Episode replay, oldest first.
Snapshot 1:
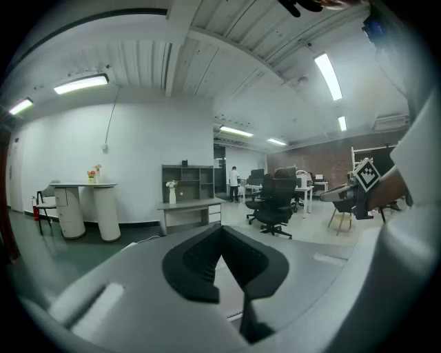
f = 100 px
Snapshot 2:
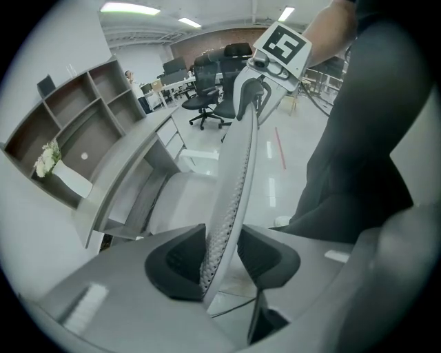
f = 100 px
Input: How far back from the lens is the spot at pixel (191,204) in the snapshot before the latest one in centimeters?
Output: 145 cm
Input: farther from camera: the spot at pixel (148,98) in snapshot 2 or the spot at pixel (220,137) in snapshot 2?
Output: the spot at pixel (148,98) in snapshot 2
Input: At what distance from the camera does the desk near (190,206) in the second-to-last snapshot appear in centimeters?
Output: 137 cm
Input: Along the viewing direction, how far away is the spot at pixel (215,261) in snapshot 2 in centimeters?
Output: 7 cm
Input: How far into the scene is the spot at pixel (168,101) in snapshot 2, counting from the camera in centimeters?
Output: 333 cm
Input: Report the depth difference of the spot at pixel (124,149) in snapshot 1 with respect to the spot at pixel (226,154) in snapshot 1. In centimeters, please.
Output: -396 cm
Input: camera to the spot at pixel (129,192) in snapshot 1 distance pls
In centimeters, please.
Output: 135 cm
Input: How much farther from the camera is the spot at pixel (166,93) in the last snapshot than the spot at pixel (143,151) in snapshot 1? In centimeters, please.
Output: 126 cm
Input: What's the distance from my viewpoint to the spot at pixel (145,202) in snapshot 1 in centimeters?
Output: 146 cm
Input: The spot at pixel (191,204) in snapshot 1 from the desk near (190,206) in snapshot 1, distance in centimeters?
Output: 8 cm
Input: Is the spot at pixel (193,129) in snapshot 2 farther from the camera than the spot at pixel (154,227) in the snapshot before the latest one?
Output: yes
